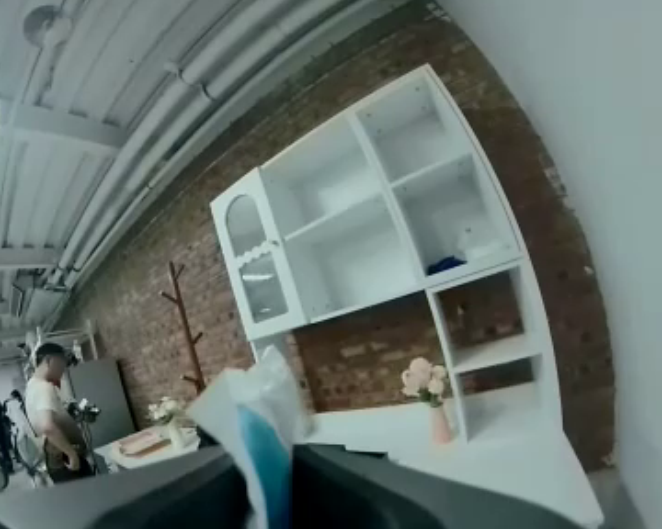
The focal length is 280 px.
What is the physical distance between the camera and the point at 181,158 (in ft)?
5.590

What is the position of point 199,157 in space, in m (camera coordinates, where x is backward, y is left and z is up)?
(-1.713, 0.850, 0.757)

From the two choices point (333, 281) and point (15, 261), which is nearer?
point (333, 281)

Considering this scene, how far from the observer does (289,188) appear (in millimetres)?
1256

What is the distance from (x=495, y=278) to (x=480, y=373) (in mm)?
360

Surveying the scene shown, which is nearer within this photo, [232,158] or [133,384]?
[232,158]

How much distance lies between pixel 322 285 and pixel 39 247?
3380 millimetres

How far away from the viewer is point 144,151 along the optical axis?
1643 mm

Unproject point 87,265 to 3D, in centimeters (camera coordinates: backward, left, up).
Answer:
(-218.9, 247.3, 8.4)

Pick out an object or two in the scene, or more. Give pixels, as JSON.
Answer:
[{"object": "wrapper", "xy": [256, 458]}]

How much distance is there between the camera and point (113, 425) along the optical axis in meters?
1.775

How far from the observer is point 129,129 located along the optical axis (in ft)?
5.297

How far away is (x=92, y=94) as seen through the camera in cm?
123.0

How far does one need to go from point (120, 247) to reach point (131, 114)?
1.252m

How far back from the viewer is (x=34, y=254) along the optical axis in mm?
2043

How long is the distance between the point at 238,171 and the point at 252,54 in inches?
25.18

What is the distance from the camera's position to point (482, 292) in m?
1.030

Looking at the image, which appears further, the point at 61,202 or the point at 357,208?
the point at 61,202
